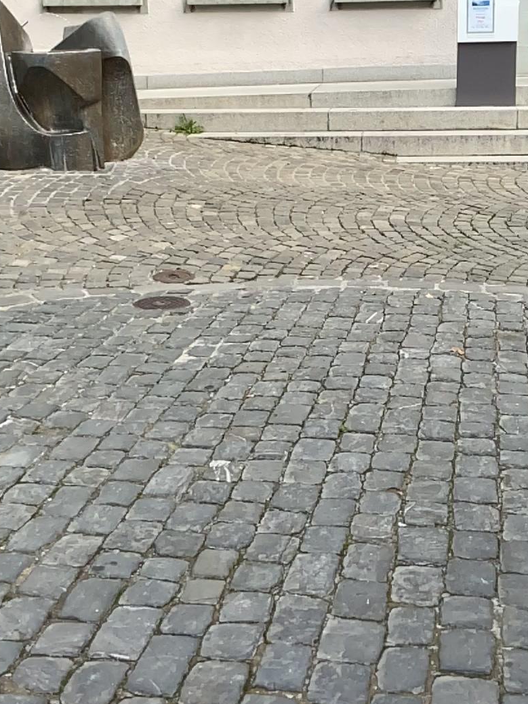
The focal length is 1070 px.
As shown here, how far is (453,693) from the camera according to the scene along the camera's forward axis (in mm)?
2195

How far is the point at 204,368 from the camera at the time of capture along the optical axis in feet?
13.4

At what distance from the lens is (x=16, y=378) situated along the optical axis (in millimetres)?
3980

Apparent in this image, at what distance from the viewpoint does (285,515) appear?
2914 mm

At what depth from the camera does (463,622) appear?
2.43 m

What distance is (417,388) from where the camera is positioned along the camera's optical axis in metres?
3.83

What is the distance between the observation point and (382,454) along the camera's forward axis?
328 cm

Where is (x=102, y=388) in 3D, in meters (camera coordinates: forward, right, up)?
(3.87, -0.57, -0.13)

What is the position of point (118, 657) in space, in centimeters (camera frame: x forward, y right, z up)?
(233, -30, -63)

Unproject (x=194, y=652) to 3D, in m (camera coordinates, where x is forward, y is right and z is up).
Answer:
(2.33, -0.14, -0.62)

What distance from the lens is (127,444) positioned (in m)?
3.38

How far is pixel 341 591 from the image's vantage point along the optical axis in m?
2.55
